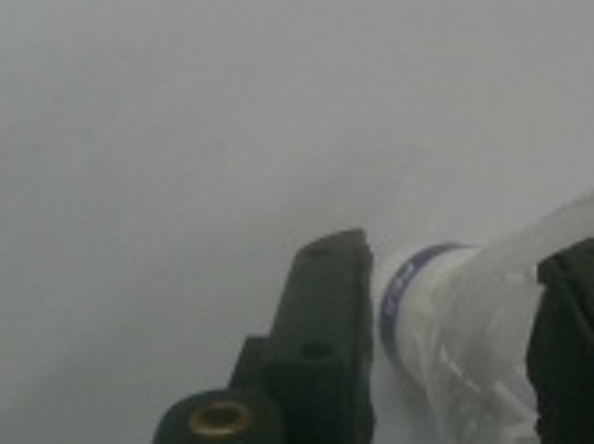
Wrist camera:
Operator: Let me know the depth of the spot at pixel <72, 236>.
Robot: 156 mm
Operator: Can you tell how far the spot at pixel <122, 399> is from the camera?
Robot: 140 mm
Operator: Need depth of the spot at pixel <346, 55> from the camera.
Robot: 186 mm
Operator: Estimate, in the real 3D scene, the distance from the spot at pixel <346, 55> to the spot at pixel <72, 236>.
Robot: 76 mm
